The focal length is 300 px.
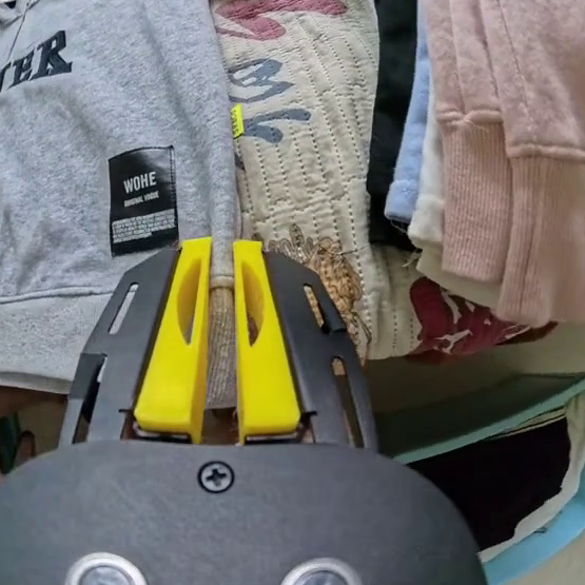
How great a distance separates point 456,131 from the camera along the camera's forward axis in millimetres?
146

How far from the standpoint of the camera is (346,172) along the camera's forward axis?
228mm

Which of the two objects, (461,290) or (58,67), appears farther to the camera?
(58,67)

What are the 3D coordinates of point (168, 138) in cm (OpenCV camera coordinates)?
(-10.5, -13.5, 21.8)

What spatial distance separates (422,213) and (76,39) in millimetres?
497

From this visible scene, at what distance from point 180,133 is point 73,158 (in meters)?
0.130

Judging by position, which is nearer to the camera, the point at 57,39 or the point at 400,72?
the point at 400,72

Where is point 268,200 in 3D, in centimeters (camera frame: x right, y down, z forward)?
(-1.8, -7.5, 23.4)

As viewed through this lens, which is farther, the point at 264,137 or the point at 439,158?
the point at 264,137

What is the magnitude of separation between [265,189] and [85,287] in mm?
174

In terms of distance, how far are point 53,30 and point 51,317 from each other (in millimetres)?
499

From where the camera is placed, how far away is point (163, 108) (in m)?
0.222

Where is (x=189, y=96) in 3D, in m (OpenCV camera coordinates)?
(-0.086, -0.176, 0.216)

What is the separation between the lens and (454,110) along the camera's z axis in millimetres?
141

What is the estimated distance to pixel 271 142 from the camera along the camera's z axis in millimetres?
236

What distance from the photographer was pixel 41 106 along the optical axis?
9.25 inches

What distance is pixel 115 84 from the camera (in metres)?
0.227

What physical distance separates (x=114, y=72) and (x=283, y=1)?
0.228m

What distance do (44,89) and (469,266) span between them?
0.494m

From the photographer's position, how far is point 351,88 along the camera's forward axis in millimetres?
230

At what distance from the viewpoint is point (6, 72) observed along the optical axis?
0.246m
